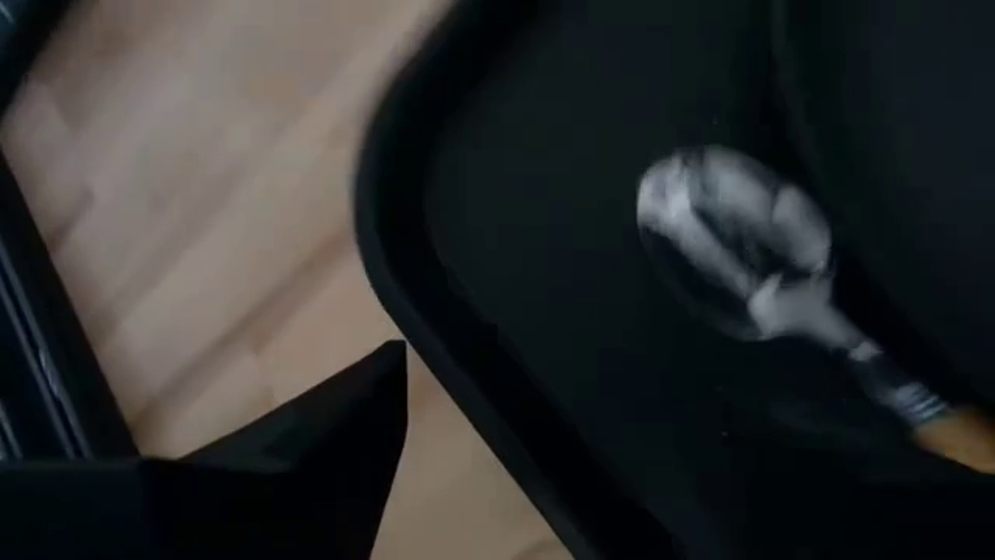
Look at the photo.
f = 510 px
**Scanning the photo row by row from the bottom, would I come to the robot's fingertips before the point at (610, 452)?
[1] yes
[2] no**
2

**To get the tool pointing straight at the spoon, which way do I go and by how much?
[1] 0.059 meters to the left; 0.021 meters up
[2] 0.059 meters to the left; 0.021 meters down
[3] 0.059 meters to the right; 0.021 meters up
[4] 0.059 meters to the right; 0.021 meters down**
3

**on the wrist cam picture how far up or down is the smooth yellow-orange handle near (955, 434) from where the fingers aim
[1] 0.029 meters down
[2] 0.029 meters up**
1

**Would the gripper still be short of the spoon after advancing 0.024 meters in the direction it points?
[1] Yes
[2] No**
1

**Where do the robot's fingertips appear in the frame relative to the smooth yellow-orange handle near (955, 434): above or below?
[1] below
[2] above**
2

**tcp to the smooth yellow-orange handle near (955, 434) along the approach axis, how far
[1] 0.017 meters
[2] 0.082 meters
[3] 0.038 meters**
1

